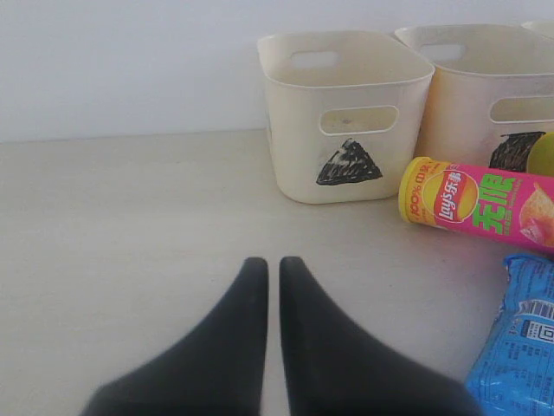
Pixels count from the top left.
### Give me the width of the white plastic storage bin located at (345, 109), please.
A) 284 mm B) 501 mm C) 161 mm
C) 161 mm

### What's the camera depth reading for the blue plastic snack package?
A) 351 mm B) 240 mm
B) 240 mm

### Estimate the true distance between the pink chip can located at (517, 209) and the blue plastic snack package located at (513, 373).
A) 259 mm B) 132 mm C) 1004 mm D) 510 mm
B) 132 mm

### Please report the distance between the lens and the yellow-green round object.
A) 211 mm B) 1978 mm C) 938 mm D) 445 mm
D) 445 mm

